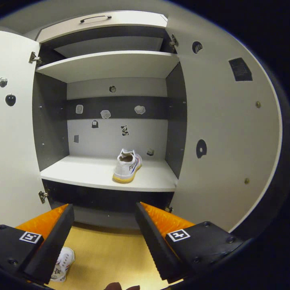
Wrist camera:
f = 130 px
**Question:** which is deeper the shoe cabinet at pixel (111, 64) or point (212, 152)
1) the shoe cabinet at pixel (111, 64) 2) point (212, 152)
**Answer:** 1) the shoe cabinet at pixel (111, 64)

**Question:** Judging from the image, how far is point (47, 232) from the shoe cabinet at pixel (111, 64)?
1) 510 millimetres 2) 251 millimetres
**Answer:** 1) 510 millimetres

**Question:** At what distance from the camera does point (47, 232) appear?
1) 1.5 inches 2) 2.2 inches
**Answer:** 2) 2.2 inches

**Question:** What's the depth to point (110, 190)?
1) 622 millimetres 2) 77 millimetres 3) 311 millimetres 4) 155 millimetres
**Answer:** 1) 622 millimetres

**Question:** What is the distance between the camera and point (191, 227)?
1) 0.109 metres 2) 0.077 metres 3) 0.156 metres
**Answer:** 2) 0.077 metres

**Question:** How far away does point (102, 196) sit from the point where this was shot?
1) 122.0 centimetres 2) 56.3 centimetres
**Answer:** 2) 56.3 centimetres

